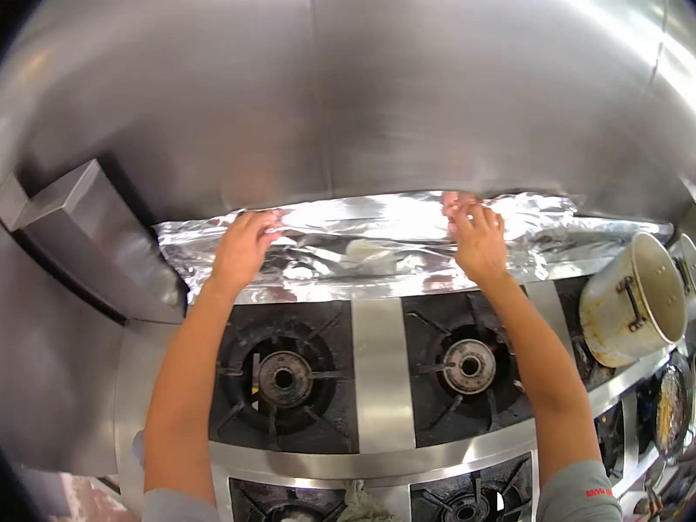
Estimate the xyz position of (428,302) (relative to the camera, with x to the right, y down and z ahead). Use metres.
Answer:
(0.161, 0.084, 0.517)

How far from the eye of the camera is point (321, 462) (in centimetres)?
40.9

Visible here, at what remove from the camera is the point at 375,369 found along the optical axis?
0.46 m

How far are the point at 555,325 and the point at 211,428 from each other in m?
0.75

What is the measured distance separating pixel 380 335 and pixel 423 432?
20.5cm

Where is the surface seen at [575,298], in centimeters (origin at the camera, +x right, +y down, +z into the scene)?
(57.9, 10.1, 49.4)

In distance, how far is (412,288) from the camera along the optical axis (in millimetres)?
533

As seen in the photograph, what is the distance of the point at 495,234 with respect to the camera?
1.294ft

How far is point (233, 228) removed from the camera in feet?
1.28

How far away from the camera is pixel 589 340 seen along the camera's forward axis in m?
0.40

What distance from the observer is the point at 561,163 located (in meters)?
0.76

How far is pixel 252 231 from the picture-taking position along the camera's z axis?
0.40 metres

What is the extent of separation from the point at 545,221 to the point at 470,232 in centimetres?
23.0

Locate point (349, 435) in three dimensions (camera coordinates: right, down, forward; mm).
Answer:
(-1, 306, 396)

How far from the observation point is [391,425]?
39.9 centimetres

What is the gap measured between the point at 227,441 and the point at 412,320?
0.44 m
